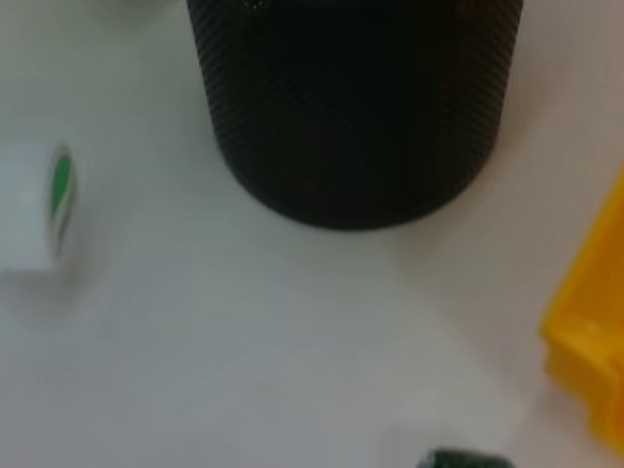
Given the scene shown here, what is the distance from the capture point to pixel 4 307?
0.295 m

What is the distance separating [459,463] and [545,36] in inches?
5.27

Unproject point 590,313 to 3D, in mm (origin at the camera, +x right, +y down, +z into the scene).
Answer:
(56, 16, 237)

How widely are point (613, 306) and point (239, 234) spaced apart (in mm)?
104

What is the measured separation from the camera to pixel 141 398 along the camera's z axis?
0.282m

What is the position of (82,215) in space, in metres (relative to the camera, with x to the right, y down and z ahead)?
(-0.062, -0.005, 0.307)

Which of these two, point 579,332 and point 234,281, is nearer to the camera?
point 579,332

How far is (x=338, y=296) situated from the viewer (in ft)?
0.961

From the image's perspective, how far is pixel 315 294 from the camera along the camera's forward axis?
0.293 m

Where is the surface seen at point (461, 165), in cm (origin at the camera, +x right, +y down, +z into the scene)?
(3.8, -1.7, 29.1)

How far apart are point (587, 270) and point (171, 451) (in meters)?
0.109

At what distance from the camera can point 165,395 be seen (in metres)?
0.283

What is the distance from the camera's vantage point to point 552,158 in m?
0.309

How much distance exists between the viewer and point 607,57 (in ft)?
1.059

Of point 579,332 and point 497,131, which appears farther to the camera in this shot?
point 497,131

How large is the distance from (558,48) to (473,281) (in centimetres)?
7.7

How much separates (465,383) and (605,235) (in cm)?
6.8

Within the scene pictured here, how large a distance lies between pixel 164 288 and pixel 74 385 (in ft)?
0.108

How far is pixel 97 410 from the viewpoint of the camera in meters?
0.282

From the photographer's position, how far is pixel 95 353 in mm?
288

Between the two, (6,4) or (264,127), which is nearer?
(264,127)
